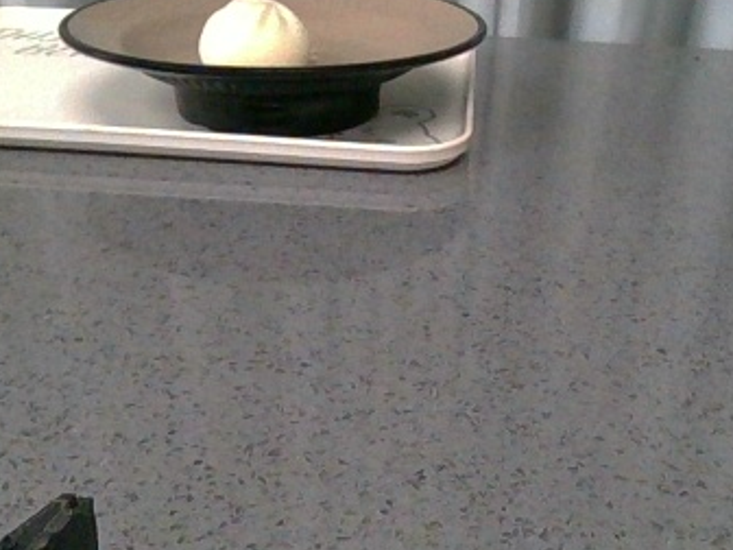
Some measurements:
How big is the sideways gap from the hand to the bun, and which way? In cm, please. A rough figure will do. Left: 6 cm
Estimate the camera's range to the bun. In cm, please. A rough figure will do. 43 cm
